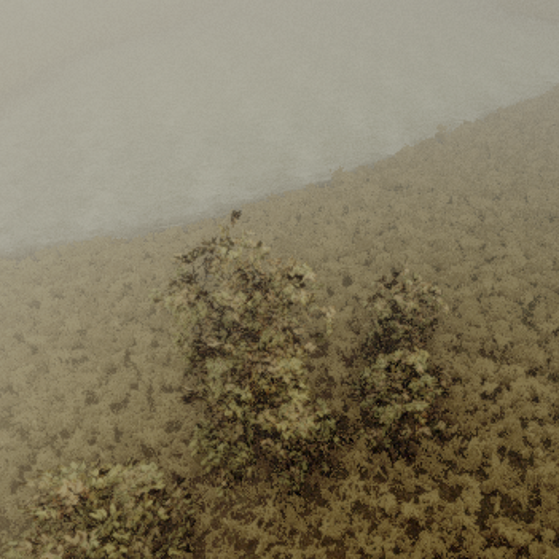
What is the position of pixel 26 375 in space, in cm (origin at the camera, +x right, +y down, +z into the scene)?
(-735, 278, 1567)

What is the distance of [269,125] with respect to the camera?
101ft

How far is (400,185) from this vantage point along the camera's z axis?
74.8 feet

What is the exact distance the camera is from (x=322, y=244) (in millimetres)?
19479

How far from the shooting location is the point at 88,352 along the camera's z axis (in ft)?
52.2

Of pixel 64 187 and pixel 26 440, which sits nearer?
pixel 26 440

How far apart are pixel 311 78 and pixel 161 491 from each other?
34230 mm

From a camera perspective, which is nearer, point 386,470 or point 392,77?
point 386,470

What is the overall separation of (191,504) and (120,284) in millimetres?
9450

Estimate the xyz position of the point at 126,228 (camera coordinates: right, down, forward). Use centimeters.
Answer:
(-639, -219, 2214)

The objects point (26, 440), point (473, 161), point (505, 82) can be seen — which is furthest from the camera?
point (505, 82)

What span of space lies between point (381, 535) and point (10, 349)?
12148 mm

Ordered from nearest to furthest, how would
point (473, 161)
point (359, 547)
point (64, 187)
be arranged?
point (359, 547)
point (473, 161)
point (64, 187)

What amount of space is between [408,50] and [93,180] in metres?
29.9

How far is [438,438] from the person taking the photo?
12373 millimetres

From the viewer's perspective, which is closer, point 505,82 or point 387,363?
point 387,363

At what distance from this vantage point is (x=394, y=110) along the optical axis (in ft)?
102

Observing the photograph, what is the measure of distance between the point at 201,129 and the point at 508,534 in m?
27.1

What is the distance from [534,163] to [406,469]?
54.8 feet
